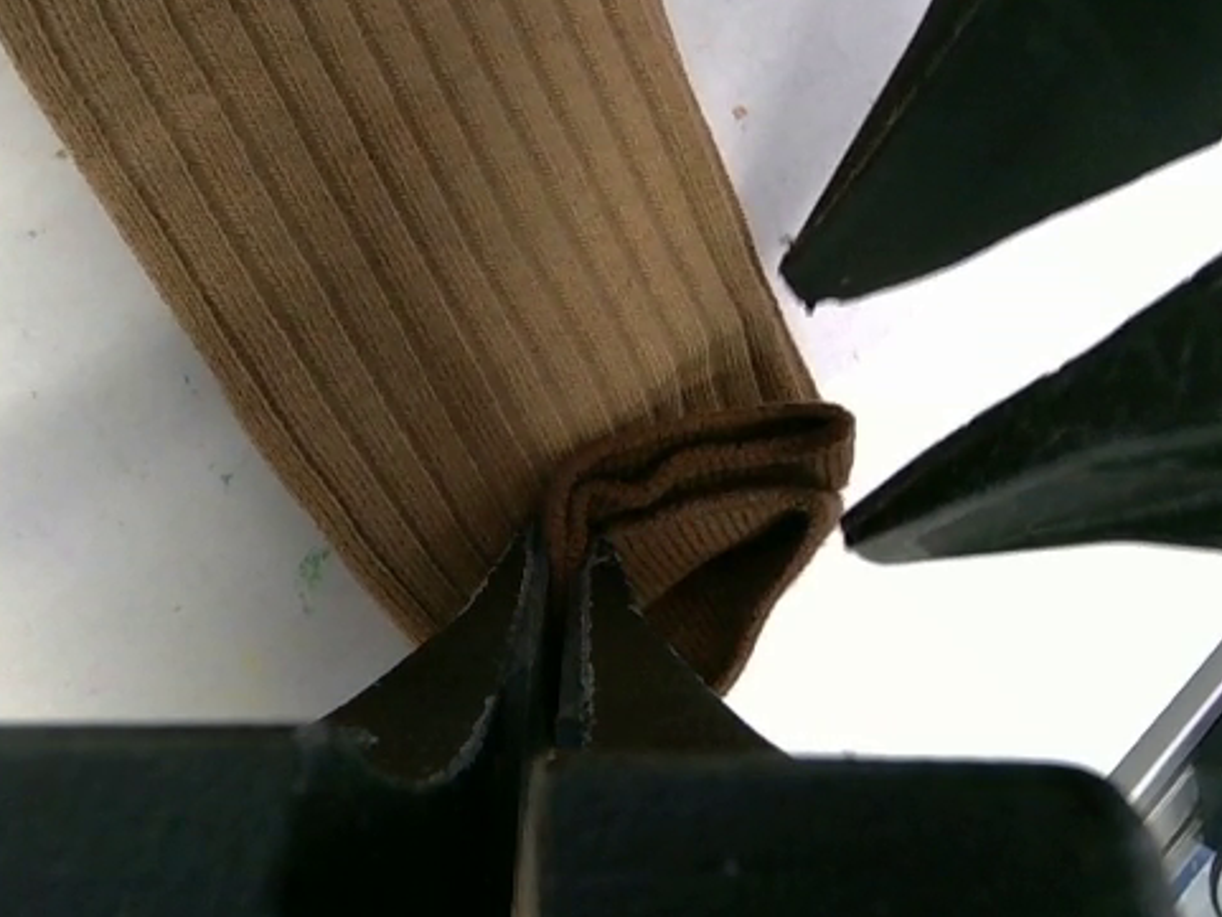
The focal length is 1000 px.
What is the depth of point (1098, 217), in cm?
21.8
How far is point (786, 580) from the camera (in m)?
0.158
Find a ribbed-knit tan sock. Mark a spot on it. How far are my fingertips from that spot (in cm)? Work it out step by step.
Where the fingertips would meet: at (569, 554), depth ≈ 14.9 cm
Ribbed-knit tan sock: at (354, 62), depth ≈ 12.1 cm
Forward = object depth - fingertip depth = 12.1 - 14.9 = -2.8 cm
Right of the fingertips ≈ -2.5 cm
Down from the fingertips ≈ -6.3 cm
Total distance = √(forward² + right² + down²) = √((-2.8)² + (-2.5)² + (-6.3)²) = 7.3 cm
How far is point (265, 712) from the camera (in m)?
0.140
